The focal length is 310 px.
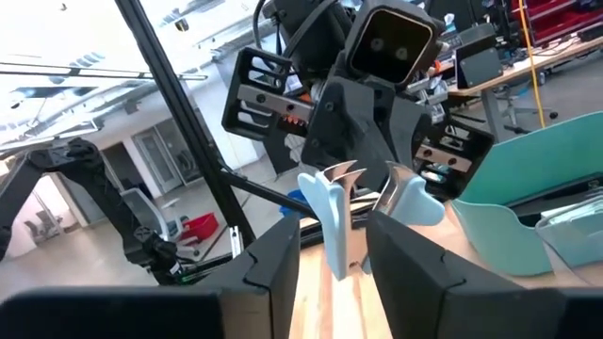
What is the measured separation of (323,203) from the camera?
122mm

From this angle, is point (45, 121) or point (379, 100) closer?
point (379, 100)

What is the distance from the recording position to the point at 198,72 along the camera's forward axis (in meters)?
4.92

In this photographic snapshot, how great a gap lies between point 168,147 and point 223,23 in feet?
7.11

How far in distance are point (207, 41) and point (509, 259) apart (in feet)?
16.25

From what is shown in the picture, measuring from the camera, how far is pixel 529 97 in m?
3.42

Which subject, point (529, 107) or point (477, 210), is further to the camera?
point (529, 107)

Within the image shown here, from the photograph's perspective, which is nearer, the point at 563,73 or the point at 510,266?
the point at 510,266

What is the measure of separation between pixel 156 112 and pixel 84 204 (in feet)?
5.91

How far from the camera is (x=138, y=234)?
0.74 meters

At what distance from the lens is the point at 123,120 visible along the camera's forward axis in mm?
4827

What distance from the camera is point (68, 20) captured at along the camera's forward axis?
3.41 metres

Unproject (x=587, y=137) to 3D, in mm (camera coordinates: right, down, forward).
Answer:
(429, -50, 454)

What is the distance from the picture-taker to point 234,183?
661 millimetres

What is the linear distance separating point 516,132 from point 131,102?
5197mm

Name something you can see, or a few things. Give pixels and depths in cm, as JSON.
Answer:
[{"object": "remover", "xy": [336, 221], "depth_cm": 11.9}]

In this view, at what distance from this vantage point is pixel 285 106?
0.661ft

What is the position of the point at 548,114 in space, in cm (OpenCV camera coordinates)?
(242.4, -55.8, 296.8)
